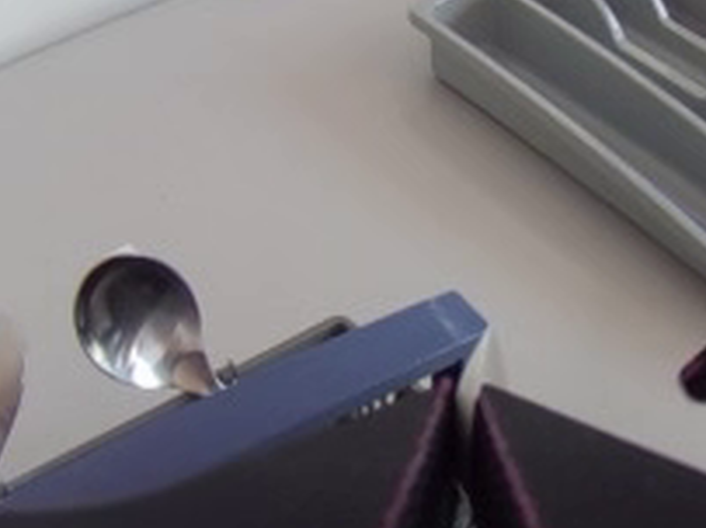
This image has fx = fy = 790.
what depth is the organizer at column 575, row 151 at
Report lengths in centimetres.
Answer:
49 cm from the camera.
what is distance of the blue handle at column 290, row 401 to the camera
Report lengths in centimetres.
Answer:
18 cm or so.
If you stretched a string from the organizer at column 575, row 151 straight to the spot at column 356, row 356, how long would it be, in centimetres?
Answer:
Around 35 cm, point to point.
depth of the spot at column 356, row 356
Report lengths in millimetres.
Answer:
Roughly 187 mm from the viewpoint.
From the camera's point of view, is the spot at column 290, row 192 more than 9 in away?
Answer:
Yes
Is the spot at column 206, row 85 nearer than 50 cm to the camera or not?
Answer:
No
